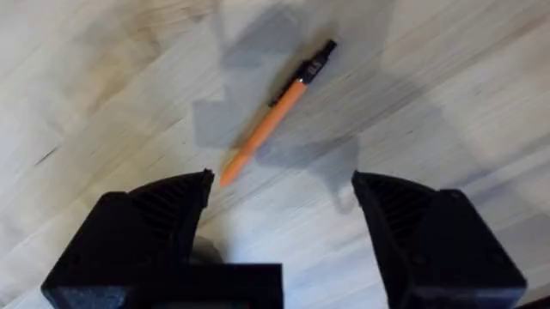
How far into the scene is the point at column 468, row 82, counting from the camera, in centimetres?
~22.2 centimetres

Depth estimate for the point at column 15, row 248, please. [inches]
~13.0 inches

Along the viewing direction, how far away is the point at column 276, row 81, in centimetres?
~23.5 centimetres

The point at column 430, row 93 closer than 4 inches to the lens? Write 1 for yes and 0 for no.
0

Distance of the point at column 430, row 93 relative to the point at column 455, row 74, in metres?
~0.020 metres

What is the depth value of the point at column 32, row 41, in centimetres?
~24.1 centimetres

